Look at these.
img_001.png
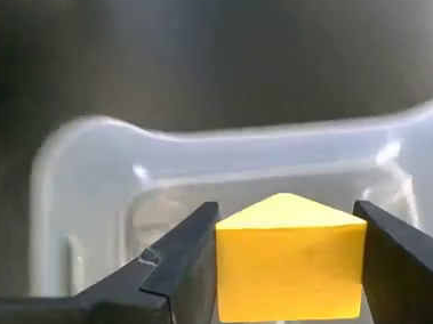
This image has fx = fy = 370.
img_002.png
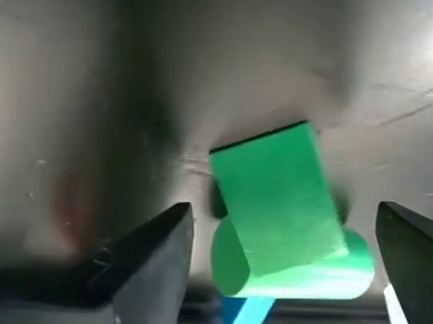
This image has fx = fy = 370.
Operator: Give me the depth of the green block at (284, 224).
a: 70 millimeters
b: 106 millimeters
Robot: b
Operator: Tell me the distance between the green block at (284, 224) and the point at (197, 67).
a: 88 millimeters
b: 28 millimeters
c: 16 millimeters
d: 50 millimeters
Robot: d
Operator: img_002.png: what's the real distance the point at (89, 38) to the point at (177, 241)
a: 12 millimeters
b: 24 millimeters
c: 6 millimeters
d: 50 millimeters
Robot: d
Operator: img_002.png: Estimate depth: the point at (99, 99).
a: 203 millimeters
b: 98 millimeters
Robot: b
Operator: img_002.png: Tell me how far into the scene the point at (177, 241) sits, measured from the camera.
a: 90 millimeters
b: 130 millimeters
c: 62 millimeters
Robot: a
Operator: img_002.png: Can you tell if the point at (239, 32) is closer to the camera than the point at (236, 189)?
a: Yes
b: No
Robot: a
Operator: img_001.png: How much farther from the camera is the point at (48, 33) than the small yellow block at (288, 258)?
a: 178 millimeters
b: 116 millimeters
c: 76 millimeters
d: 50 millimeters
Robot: a
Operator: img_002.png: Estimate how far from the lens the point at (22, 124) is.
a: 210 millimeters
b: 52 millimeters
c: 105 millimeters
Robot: c
